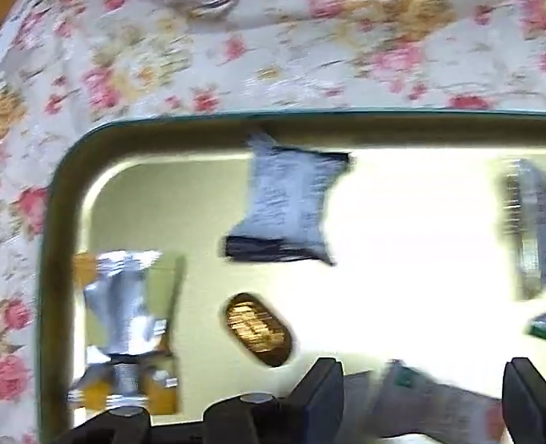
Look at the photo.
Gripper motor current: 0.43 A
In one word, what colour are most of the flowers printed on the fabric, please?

Pink

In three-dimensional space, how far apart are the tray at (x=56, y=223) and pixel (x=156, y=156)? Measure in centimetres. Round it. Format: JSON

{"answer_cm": 6}

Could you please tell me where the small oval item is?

It is in the tray, next to a grey packet.

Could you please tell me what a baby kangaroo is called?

A baby kangaroo is called a joey.

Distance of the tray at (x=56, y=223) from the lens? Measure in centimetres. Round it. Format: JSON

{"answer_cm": 28}

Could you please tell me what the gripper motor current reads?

0.43 A

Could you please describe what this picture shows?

A shallow tray on a floral cloth holds several small wrapped packets and a shiny brown oval item, with dark gripper fingers at the bottom edge.

